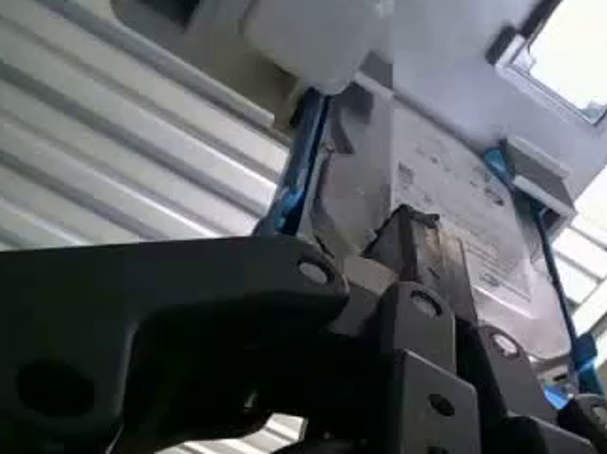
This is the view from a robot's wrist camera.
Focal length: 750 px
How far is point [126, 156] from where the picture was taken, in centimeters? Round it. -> About 36 cm.
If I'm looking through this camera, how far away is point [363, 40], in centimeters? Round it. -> Looks like 18 cm.
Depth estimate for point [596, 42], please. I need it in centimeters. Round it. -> I'd estimate 29 cm.
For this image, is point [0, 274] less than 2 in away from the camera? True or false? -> False
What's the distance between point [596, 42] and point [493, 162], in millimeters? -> roughly 64 mm
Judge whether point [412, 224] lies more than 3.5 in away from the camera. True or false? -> True
